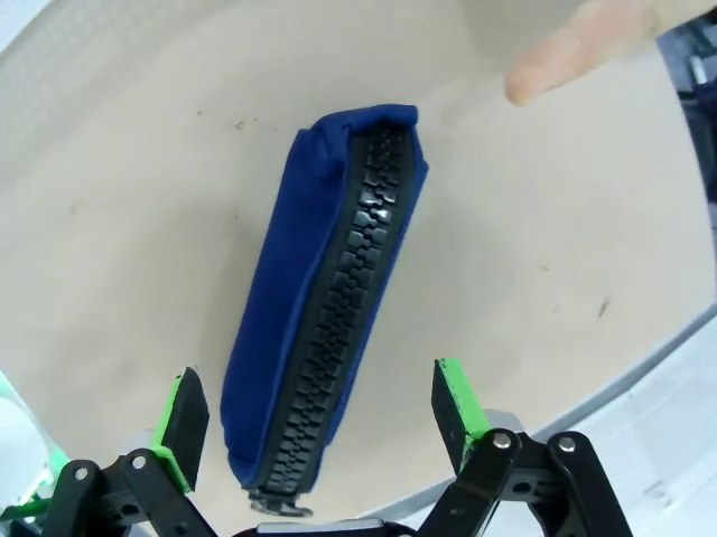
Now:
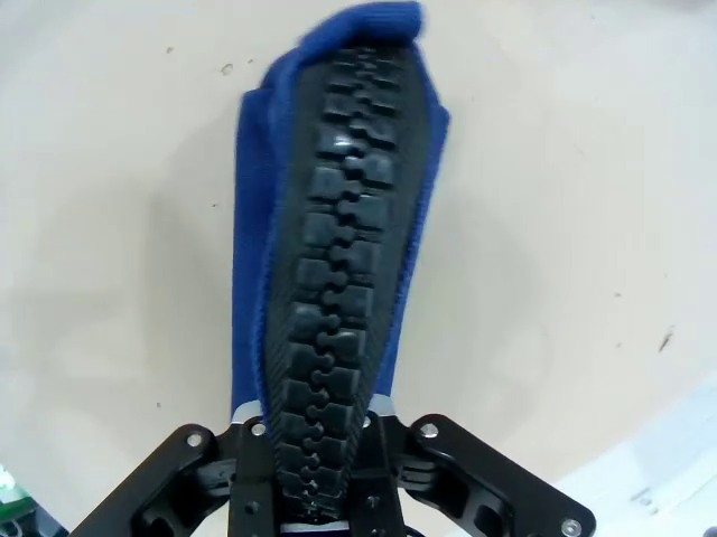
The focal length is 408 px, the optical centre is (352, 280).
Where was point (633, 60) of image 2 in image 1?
[553, 108]
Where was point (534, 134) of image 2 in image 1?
[481, 169]
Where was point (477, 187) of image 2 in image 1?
[444, 207]
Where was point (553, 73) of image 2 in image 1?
[494, 125]
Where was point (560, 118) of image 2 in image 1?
[499, 156]
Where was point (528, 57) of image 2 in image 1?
[475, 116]
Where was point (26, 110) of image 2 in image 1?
[120, 155]
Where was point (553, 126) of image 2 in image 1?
[494, 162]
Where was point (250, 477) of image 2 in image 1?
on the gripper
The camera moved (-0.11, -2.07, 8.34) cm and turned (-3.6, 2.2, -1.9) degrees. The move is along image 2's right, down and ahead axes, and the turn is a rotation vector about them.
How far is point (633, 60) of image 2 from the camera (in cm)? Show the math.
Match in image 1: (553, 108)
Lens distortion: too large to triangulate
Estimated depth ≈ 12.1 cm
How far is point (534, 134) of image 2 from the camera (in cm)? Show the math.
Match in image 1: (481, 169)
Lens distortion: too large to triangulate
Estimated depth ≈ 14.1 cm
